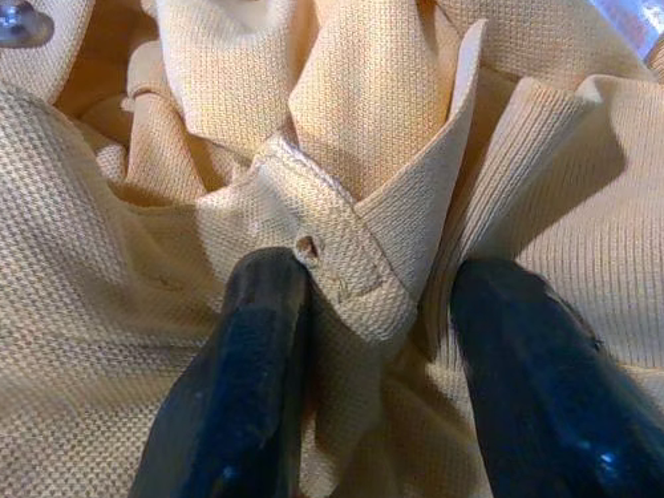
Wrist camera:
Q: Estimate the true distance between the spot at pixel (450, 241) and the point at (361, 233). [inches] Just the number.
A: 0.7
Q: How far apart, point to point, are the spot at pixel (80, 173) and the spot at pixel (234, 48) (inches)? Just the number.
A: 1.6
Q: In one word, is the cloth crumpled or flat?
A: Crumpled
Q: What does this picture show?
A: Two dark gripper fingers are up against a crumpled, pale yellow-tan knit garment with a stitched edge between them.
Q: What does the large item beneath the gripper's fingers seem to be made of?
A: Textured knit fabric
